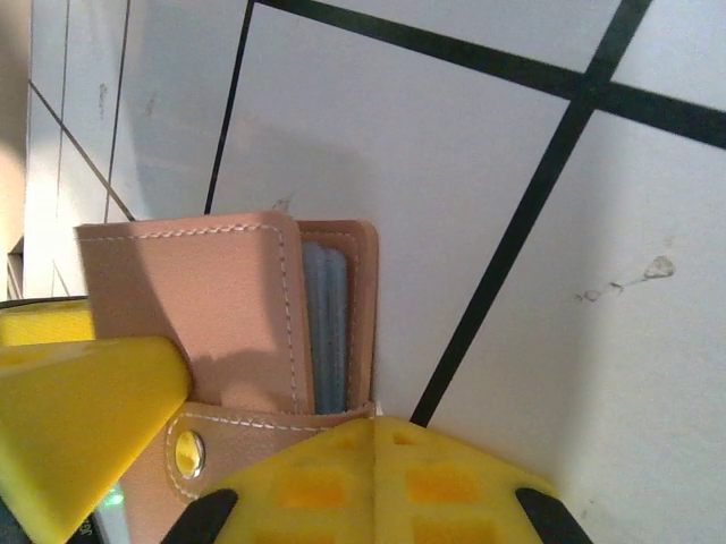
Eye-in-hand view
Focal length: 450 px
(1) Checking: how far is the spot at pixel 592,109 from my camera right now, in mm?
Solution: approximately 64 millimetres
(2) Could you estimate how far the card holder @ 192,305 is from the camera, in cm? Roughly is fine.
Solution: approximately 10 centimetres
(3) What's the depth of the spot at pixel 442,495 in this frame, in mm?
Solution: approximately 69 millimetres
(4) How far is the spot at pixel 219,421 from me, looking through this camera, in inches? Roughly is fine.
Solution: approximately 4 inches
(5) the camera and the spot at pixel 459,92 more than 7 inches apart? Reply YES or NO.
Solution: NO
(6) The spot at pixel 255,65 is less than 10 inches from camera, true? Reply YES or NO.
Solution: YES
